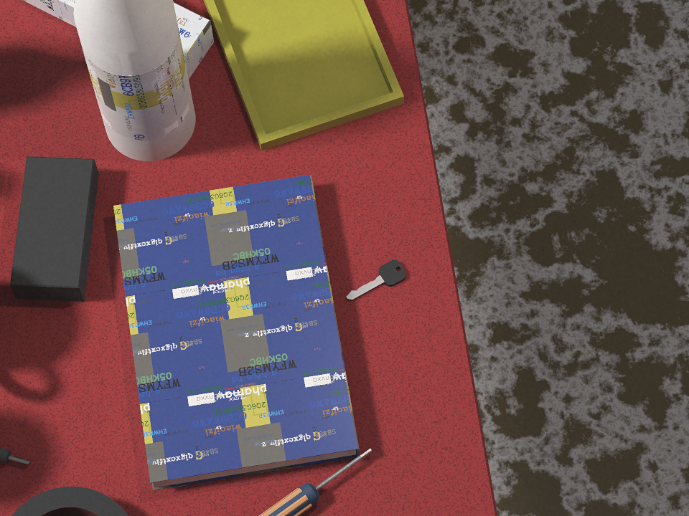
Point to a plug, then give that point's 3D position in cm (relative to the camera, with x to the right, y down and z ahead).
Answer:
[8, 457], at (-26.2, 15.6, 164.2)

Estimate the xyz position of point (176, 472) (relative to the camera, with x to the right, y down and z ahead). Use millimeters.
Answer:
(-129, 165, 1619)

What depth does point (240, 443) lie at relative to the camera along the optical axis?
1627mm

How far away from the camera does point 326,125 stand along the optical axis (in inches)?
68.86

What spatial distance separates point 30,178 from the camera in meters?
1.711

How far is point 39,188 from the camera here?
170.7cm

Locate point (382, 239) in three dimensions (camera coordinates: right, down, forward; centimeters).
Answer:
(3.1, -1.5, 171.5)

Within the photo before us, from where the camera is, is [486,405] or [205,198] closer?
[205,198]

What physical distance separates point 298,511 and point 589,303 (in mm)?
1074

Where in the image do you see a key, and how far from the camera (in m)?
[384,276], 1.699 m

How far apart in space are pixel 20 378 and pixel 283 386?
0.213m

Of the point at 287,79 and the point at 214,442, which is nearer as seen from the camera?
the point at 214,442

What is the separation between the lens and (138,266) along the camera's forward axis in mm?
1688

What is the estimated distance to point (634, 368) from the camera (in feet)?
8.487

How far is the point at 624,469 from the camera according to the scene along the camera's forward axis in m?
2.536

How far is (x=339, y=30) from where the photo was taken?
1.790 meters

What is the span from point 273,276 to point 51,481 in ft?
0.783

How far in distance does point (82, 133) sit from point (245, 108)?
0.137 m

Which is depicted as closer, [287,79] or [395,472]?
[395,472]
